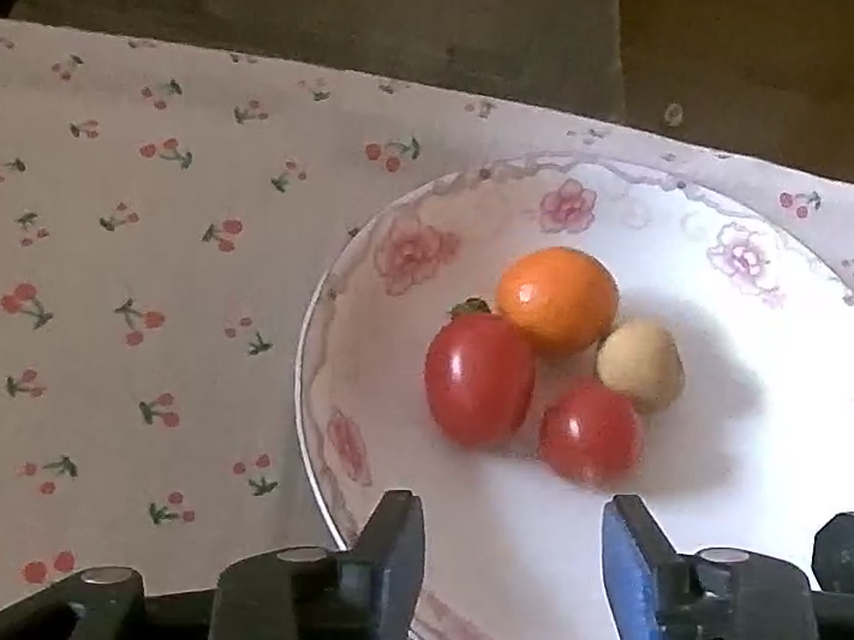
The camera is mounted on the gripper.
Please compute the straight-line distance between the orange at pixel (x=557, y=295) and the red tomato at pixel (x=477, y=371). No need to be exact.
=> Roughly 35 mm.
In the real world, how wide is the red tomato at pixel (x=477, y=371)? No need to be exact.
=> Roughly 30 mm.
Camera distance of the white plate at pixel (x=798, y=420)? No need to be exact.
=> Roughly 280 mm.
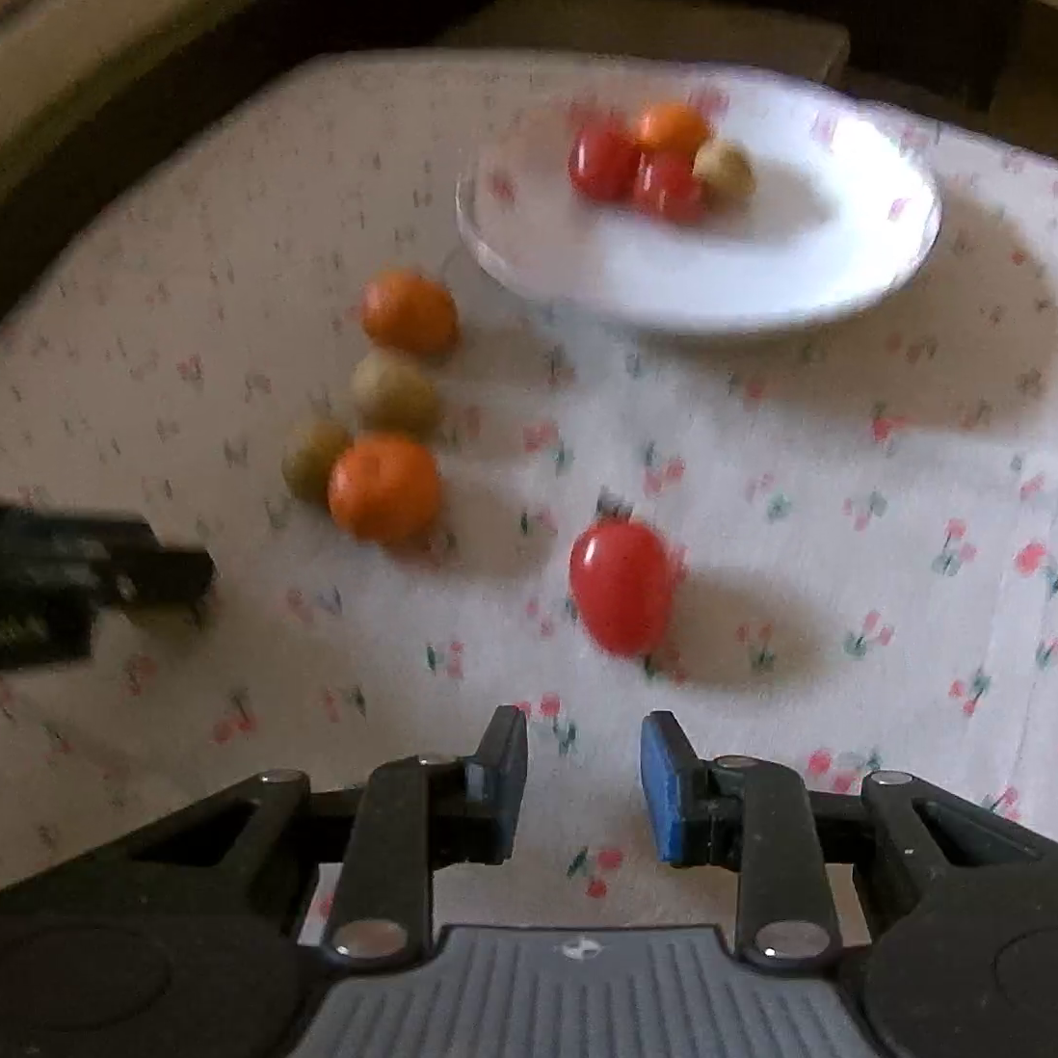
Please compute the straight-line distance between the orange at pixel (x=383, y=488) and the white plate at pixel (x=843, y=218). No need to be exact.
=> Roughly 212 mm.
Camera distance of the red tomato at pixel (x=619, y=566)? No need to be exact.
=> Roughly 177 mm.
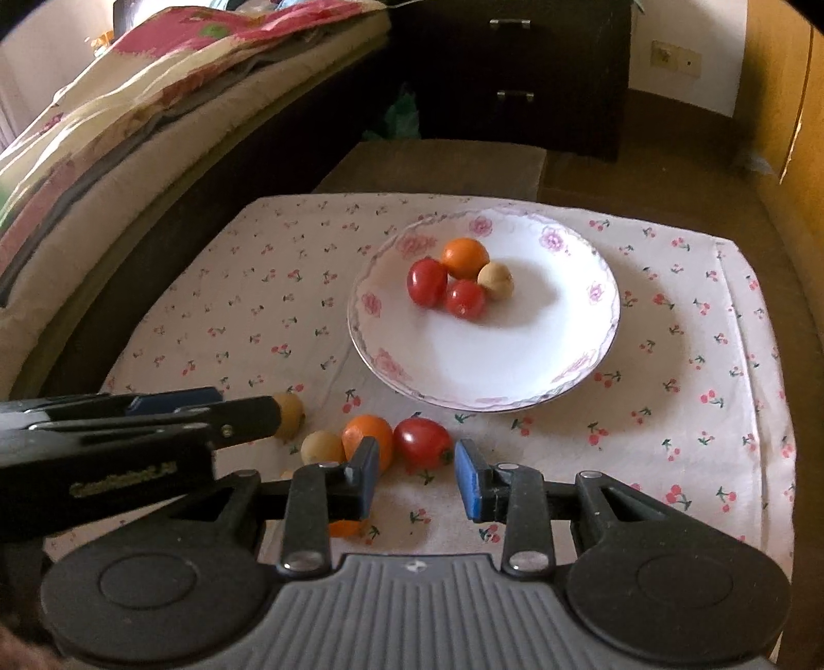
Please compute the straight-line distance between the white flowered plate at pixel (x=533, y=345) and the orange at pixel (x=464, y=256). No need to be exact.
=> Roughly 82 mm.
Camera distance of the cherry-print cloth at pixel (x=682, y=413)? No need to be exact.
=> Roughly 207 mm.
